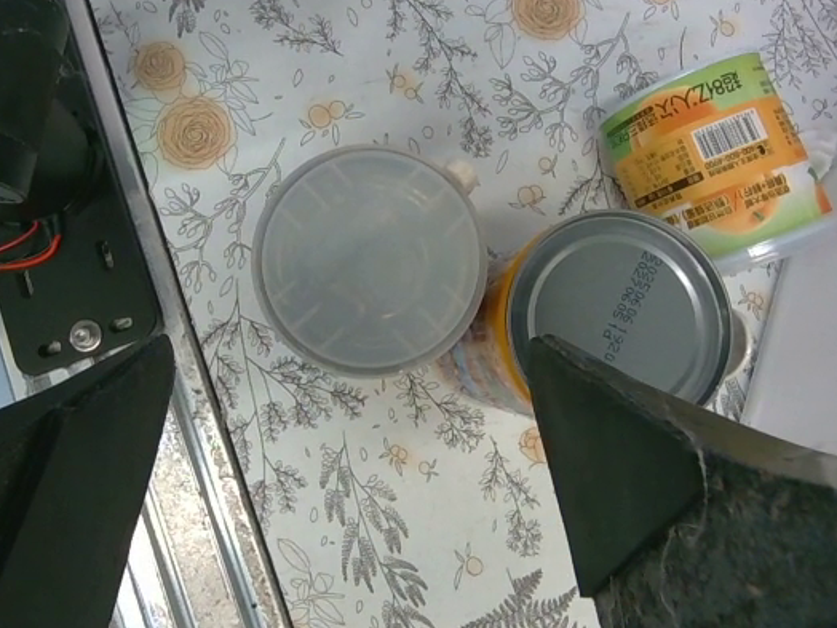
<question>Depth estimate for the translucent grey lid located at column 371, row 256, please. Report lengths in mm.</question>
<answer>172 mm</answer>
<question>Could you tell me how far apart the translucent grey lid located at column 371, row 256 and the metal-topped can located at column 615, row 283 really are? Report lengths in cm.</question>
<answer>7.0 cm</answer>
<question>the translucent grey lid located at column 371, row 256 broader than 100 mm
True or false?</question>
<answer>False</answer>
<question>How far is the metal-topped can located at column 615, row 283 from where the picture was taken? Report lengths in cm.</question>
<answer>17.6 cm</answer>
